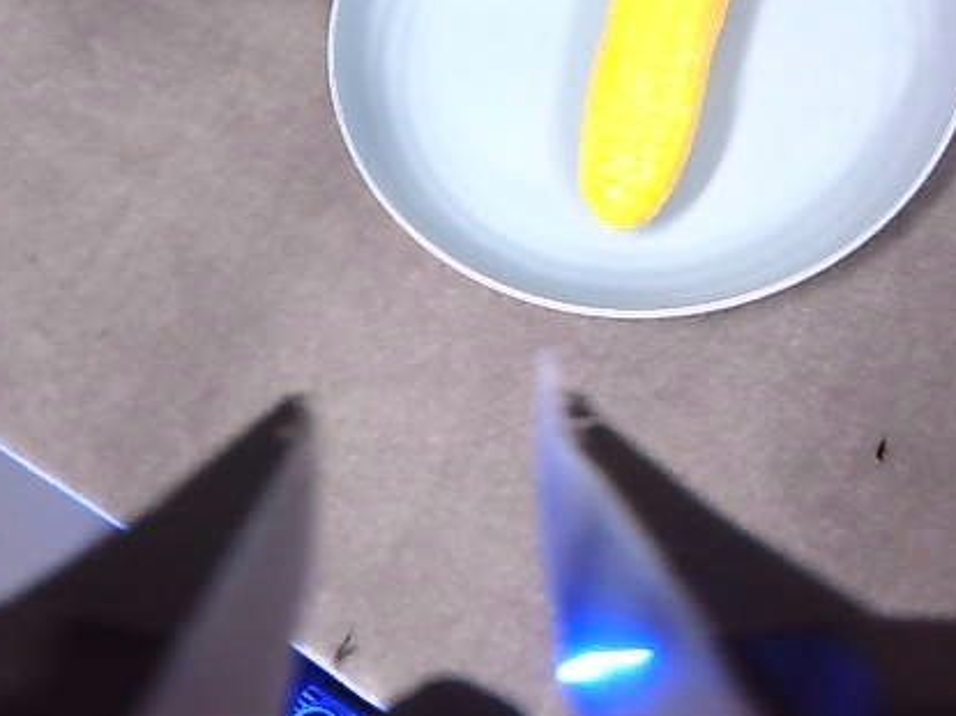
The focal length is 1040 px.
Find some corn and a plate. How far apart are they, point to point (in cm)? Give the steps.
Corn: at (671, 33), depth ≈ 30.8 cm
Plate: at (461, 56), depth ≈ 36.0 cm
Offset in the image plane ≈ 6.1 cm
Depth offset = 36.0 − 30.8 = 5.2 cm
Distance = √(offset in the image plane² + depth offset²) = √(6.1² + 5.2²) = 8.0 cm
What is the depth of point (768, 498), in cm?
29.2
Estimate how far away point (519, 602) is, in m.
0.295
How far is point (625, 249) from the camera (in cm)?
32.2
